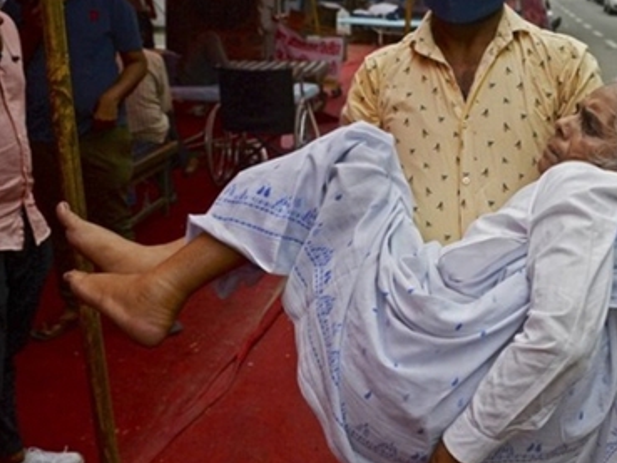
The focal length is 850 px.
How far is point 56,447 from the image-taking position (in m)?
3.53

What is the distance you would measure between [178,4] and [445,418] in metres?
8.15

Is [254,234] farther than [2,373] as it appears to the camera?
No

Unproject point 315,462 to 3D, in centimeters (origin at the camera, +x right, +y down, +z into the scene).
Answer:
(3, 91, 341)

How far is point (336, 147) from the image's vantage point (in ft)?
5.21

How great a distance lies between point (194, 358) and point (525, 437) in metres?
2.93

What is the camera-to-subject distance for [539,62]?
6.36 feet

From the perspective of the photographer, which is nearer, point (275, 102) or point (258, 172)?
point (258, 172)

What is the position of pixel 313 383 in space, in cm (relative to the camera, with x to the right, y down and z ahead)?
(1, 29, 166)

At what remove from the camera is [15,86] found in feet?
9.14

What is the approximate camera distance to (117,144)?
4158mm

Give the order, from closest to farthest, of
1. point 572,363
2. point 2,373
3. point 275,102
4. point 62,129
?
point 572,363
point 62,129
point 2,373
point 275,102

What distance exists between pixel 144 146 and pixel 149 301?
4460 millimetres

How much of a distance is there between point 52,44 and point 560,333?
43.6 inches

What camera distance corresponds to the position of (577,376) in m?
1.44

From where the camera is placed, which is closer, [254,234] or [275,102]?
[254,234]

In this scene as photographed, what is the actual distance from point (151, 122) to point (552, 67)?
4491mm

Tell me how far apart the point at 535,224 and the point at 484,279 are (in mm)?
145

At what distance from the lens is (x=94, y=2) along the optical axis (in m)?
3.89

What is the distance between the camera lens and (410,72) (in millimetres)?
1963

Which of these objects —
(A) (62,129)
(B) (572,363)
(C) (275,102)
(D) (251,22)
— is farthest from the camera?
(D) (251,22)

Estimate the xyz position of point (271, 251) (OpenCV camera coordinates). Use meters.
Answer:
(-0.07, 0.04, 1.61)

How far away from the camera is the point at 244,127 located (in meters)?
6.33
